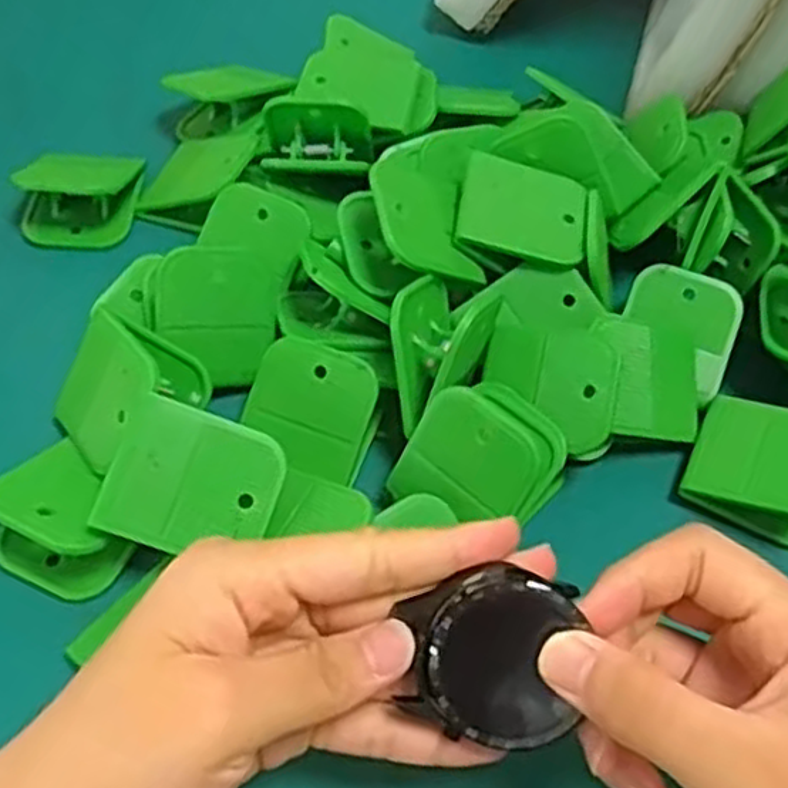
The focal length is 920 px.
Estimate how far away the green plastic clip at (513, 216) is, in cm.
38.0
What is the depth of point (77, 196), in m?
0.405
